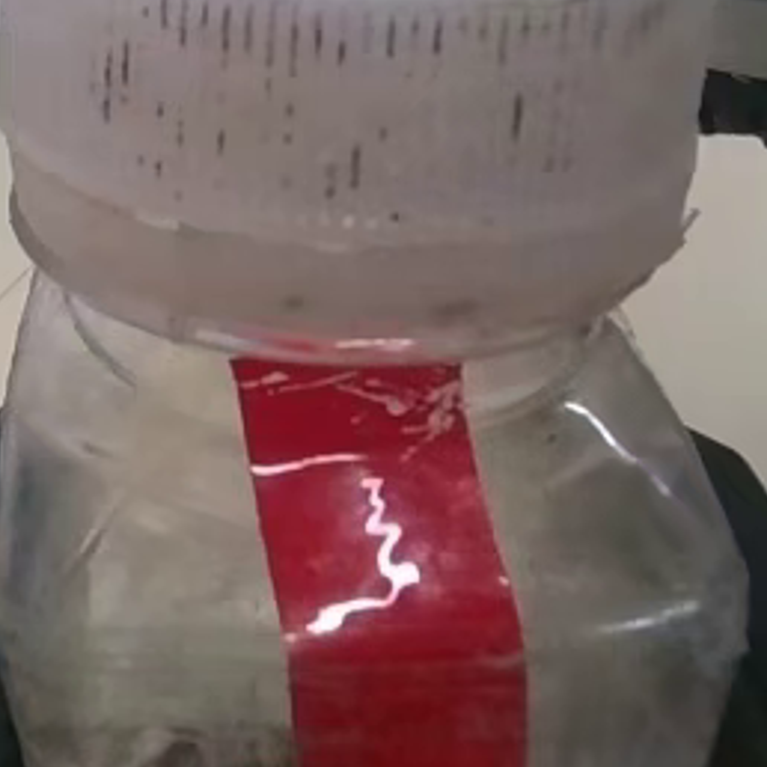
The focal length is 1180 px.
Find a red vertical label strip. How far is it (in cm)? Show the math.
Pixel: (402, 634)
Opposite edges: (293, 703), (523, 676)
Apparent span = √((523 - 293)² + (703 - 676)²) = 232 px
Actual span ≈ 1.1 cm
Depth = focal length · actual span / apparent span = 1180 · 1.1 / 232 = 5.6 cm
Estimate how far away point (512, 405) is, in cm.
6.1
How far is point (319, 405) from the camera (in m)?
0.06
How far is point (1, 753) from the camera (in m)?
0.06
